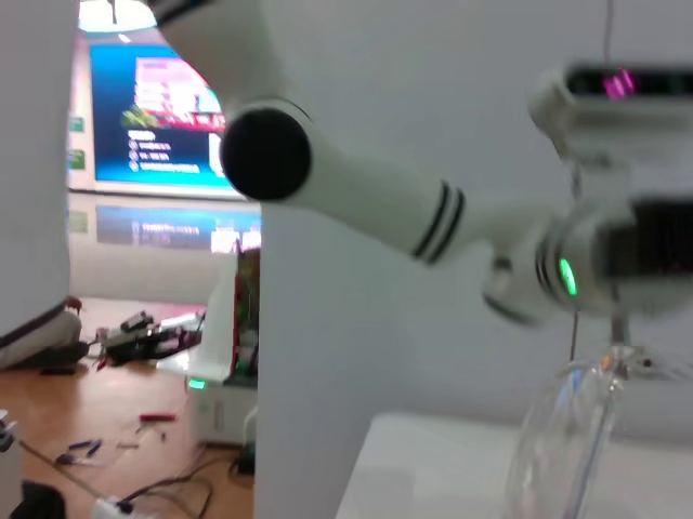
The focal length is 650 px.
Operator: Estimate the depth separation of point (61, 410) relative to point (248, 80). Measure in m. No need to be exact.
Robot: 2.0 m
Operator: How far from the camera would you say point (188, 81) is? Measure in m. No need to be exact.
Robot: 5.1 m
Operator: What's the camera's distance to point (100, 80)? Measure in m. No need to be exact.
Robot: 5.2 m
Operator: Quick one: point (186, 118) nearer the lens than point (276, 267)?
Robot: no
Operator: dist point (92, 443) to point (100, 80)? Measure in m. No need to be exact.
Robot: 3.9 m
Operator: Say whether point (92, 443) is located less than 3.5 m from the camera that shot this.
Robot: yes
